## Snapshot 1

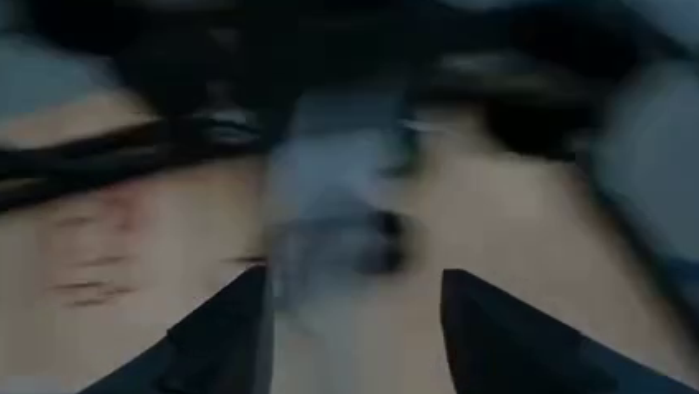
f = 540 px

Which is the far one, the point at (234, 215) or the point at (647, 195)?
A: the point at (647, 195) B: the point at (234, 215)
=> A: the point at (647, 195)
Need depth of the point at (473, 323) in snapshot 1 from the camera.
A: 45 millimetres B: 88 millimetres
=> B: 88 millimetres
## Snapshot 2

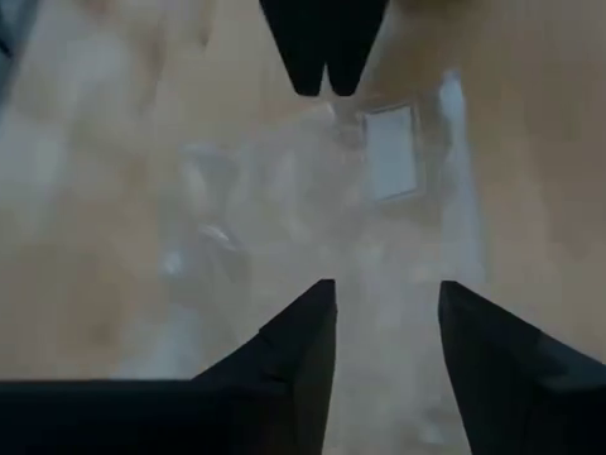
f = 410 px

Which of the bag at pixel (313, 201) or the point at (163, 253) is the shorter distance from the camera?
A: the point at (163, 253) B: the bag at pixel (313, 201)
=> B: the bag at pixel (313, 201)
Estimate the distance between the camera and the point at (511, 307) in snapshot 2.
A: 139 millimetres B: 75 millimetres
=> A: 139 millimetres
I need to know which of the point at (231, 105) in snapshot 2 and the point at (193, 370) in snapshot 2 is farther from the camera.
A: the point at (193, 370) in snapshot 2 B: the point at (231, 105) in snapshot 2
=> B: the point at (231, 105) in snapshot 2
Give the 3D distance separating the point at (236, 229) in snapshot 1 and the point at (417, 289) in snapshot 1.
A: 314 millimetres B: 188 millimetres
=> B: 188 millimetres
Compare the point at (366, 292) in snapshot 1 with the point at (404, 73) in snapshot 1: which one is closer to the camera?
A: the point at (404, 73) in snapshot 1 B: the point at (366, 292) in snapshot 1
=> A: the point at (404, 73) in snapshot 1
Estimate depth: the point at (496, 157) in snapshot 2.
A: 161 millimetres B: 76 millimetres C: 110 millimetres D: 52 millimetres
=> A: 161 millimetres
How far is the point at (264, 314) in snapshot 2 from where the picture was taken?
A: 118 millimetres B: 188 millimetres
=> B: 188 millimetres
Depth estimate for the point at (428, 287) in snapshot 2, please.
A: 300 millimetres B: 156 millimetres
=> B: 156 millimetres
